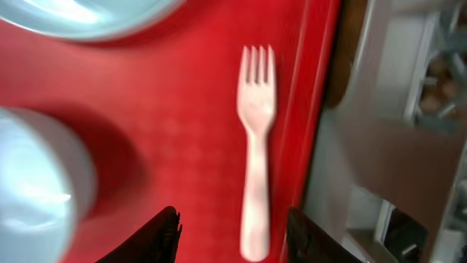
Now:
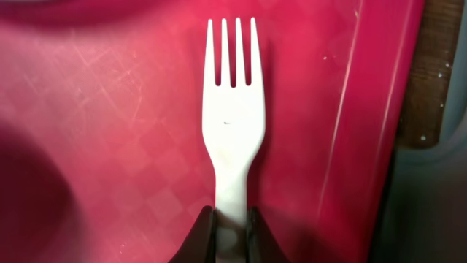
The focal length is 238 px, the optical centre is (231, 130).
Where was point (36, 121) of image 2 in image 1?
[107, 107]
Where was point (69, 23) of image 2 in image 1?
[121, 43]
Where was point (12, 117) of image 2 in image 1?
[91, 105]
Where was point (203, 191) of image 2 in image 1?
[214, 142]
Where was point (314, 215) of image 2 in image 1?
[279, 151]
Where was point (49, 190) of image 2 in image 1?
[121, 148]
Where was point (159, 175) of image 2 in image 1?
[187, 134]
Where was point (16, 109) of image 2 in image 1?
[93, 100]
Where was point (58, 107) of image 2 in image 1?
[120, 97]
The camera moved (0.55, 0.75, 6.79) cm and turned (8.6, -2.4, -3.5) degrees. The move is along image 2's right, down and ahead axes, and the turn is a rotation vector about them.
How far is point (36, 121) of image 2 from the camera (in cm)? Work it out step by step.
In image 1: (107, 107)
Lens distortion: small
Corrected for the turn = (107, 107) rotated by (-8.6, 2.4, 3.5) degrees = (121, 136)
Shift in x = 121 − 36 = 85 px
Pixels from centre = 121 − 231 = -110 px
Depth = (focal length × move right − pixels from centre × move ahead) / shift = (238 × 0.55 − (-110) × 6.79) / 85 = (130.9 − (-746.9)) / 85 = 877.8 / 85 = 10.3 cm
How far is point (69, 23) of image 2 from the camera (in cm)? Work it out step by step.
In image 1: (121, 43)
Lens distortion: small
Corrected for the turn = (121, 43) rotated by (-8.6, 2.4, 3.5) degrees = (141, 77)
Shift in x = 141 − 69 = 72 px
Pixels from centre = 141 − 231 = -90 px
Depth = (focal length × move right − pixels from centre × move ahead) / shift = (238 × 0.55 − (-90) × 6.79) / 72 = (130.9 − (-611.1)) / 72 = 742 / 72 = 10.3 cm
